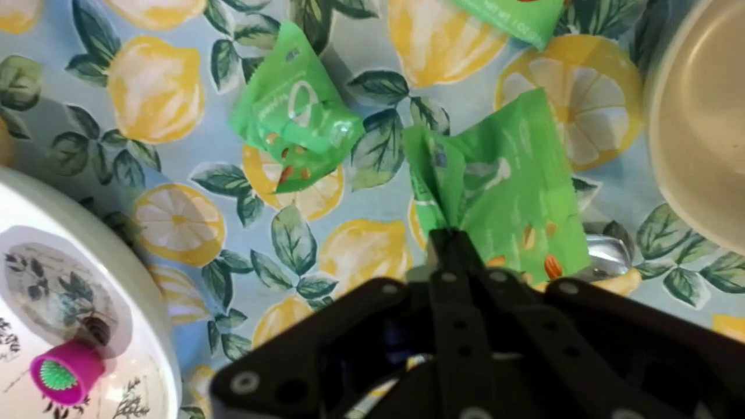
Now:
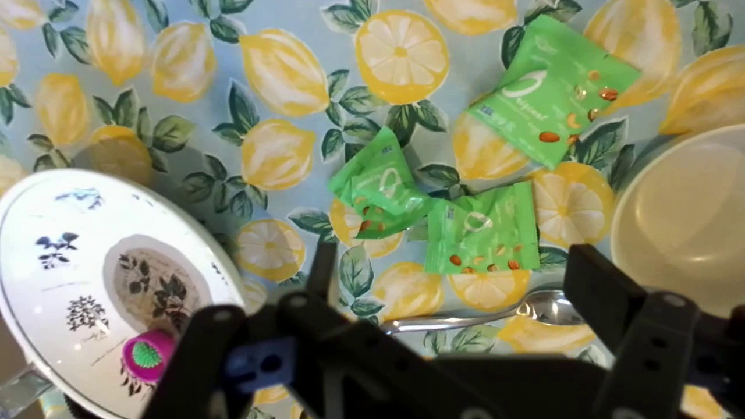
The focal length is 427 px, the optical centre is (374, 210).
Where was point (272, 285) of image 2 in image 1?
[194, 271]
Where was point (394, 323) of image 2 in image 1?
hidden
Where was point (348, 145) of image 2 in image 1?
[245, 62]
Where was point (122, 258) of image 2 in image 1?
[8, 259]
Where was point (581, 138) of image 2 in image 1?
out of view
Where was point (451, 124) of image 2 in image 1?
[384, 3]
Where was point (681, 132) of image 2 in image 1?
out of view
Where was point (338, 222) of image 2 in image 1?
[256, 176]
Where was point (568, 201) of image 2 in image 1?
[571, 99]
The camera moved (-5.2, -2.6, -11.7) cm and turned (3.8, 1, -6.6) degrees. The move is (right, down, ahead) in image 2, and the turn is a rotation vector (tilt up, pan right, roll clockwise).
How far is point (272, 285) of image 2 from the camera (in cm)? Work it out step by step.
In image 1: (194, 271)
Lens distortion: small
With the camera's turn undone = (194, 271) rotated by (-3.8, -1, 6.6) degrees = (176, 279)
Parallax in x = 176 - 272 = -96 px
Pixels from centre = 176 - 374 = -198 px
Depth = (focal length · move right - pixels from centre · move ahead) / parallax = (427 · (-5.2) - (-198) · (-11.7)) / (-96) = (-2220.4 - 2316.6) / (-96) = -4537 / (-96) = 47.3 cm
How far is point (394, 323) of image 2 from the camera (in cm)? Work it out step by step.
In image 1: hidden, so can't triangulate
Depth ≈ 44.5 cm
